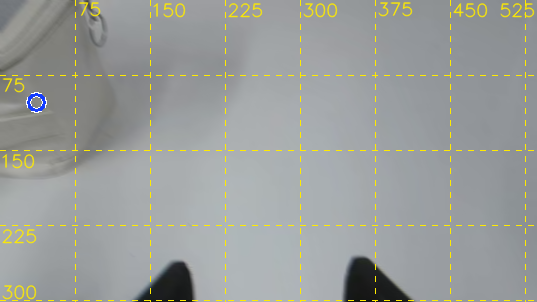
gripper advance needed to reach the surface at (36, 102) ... 266 mm
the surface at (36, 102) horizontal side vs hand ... Left
